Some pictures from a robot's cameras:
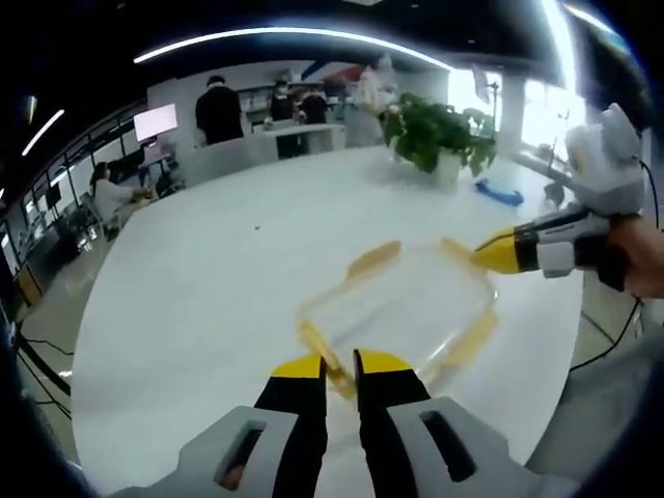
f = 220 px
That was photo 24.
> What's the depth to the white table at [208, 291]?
approx. 302 millimetres
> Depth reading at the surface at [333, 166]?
approx. 840 millimetres
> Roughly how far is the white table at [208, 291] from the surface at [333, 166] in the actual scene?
approx. 696 millimetres
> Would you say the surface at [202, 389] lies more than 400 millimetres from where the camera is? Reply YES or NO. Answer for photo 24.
NO
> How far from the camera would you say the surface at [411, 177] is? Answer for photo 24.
approx. 695 millimetres
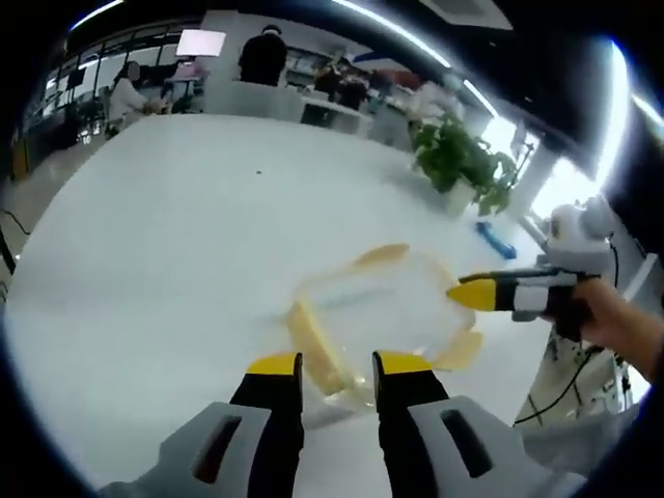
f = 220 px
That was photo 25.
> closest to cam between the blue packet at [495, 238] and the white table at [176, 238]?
the white table
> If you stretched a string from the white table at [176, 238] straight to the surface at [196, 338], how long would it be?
approx. 138 millimetres
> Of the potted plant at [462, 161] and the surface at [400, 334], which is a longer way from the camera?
the potted plant at [462, 161]
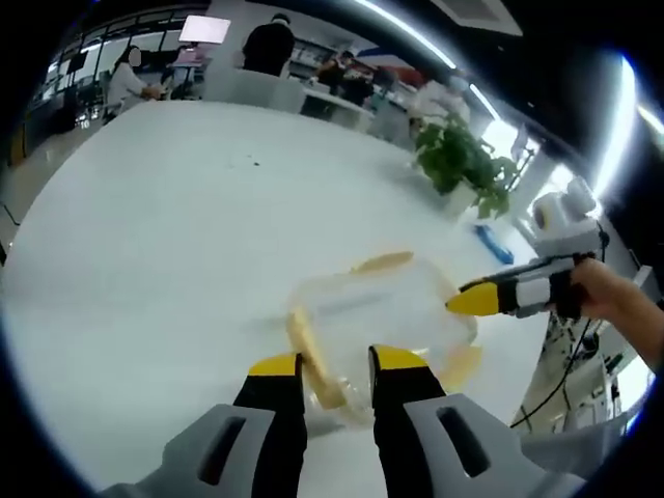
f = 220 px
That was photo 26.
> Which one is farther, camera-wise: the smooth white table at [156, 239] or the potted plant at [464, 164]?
the potted plant
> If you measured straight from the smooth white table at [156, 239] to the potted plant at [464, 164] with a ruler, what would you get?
approx. 676 millimetres
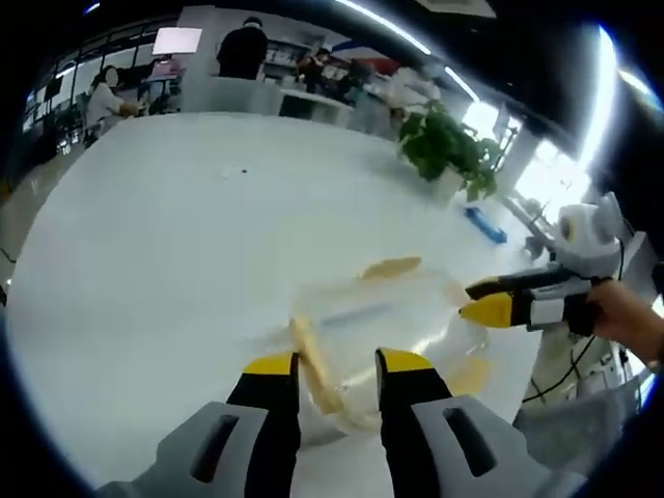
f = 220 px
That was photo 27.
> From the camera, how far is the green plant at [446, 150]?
approx. 521 millimetres
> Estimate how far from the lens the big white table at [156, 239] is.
approx. 202 millimetres
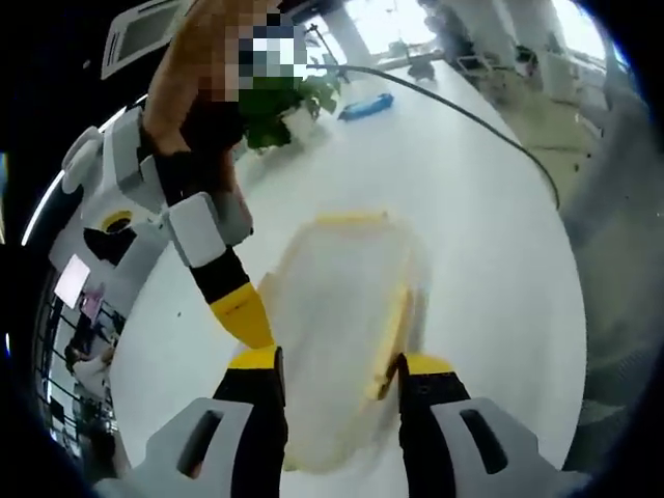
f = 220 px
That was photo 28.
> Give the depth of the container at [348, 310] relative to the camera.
approx. 205 millimetres
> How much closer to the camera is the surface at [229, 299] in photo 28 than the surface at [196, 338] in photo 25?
52 millimetres
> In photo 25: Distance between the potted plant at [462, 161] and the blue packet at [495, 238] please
approx. 286 millimetres
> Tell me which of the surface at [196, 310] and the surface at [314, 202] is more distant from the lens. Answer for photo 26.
the surface at [314, 202]
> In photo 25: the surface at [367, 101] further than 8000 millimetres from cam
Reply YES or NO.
NO
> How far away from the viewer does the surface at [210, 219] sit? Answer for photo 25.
approx. 265 millimetres
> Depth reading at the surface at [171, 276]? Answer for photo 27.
approx. 181 millimetres
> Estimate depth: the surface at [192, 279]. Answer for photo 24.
approx. 324 millimetres
